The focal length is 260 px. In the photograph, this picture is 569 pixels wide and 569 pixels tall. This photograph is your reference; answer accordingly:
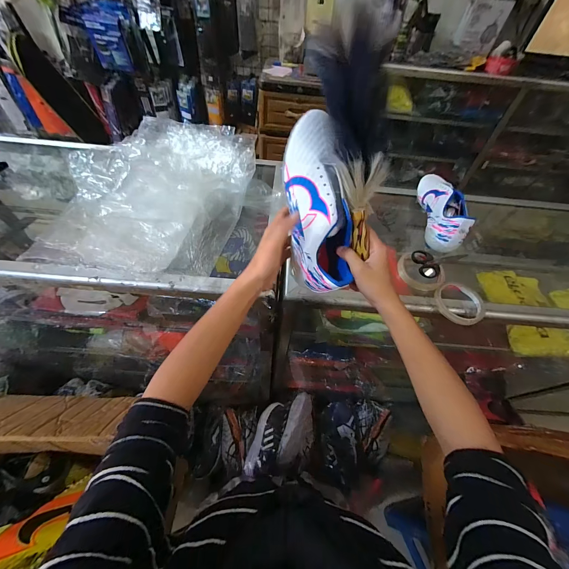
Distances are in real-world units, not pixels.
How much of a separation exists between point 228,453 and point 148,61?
2.143 metres

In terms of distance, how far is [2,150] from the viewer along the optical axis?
6.109 feet

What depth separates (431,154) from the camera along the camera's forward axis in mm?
1769

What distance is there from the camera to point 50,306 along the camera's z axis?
0.611 metres

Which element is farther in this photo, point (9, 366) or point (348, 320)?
point (9, 366)

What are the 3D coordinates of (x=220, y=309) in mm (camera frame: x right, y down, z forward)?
(-85, 34, 351)

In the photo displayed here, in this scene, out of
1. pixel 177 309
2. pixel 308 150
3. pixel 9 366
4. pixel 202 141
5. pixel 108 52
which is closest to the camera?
pixel 308 150

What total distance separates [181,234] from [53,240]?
233mm

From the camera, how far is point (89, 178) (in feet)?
1.854

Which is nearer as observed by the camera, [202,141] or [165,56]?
[202,141]

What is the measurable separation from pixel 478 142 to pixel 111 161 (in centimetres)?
200.5

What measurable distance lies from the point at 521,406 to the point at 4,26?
355.2cm

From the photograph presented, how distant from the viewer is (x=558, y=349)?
26.87 inches

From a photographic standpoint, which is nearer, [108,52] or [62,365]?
[62,365]

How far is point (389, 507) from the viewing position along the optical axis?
1.116 m

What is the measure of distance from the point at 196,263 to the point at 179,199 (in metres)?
0.162

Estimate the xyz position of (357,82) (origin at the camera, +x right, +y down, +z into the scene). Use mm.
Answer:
(86, -237, 309)

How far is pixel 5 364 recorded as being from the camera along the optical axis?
0.879 m

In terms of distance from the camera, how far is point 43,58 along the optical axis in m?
1.544

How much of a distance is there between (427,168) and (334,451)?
183.9cm

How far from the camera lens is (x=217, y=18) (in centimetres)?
142.5

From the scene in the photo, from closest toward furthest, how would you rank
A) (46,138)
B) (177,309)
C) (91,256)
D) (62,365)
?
(91,256)
(177,309)
(62,365)
(46,138)

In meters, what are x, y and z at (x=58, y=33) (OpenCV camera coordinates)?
(-1.199, -1.335, 1.401)
